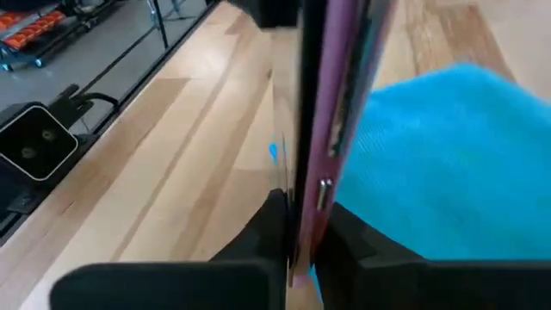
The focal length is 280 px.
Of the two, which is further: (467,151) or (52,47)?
(52,47)

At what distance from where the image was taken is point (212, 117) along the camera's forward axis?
0.244 metres

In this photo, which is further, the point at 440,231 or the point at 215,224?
the point at 215,224

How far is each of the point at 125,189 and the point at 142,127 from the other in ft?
0.241

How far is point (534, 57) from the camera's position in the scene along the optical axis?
0.675ft

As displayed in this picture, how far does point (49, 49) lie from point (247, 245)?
414.4 centimetres

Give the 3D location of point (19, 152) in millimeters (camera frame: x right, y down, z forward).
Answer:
(-184, -2, 200)

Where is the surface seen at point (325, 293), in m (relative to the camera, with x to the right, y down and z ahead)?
(0.014, 0.039, 0.079)

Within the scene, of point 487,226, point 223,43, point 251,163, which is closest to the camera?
point 487,226

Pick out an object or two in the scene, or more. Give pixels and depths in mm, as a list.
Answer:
- phone [331,112]: 46 mm
- cloth [439,164]: 150 mm

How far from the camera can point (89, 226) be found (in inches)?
7.39

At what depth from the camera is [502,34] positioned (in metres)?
0.235

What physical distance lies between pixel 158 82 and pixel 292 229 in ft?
0.958

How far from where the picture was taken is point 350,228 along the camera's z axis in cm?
7.3

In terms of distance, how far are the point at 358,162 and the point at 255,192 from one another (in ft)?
0.215

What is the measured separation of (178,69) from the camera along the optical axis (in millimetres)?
323

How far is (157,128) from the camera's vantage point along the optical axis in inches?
9.85

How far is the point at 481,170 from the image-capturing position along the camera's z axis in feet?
0.468
